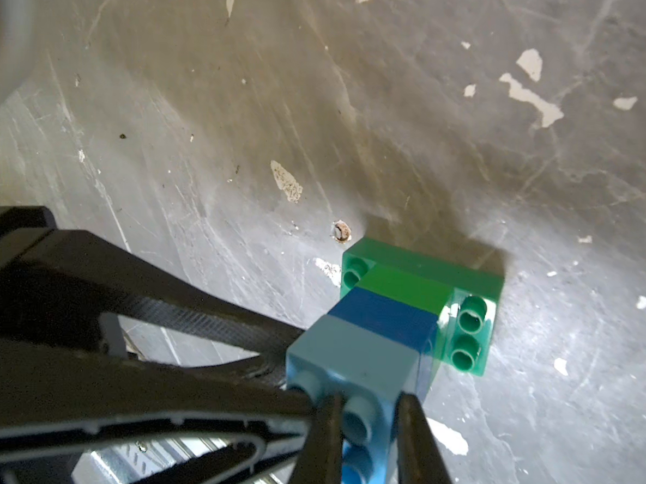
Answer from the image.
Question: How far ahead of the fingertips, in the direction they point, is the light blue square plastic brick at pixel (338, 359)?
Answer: 6 millimeters

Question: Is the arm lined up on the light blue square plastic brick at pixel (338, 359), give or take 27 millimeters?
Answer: Yes

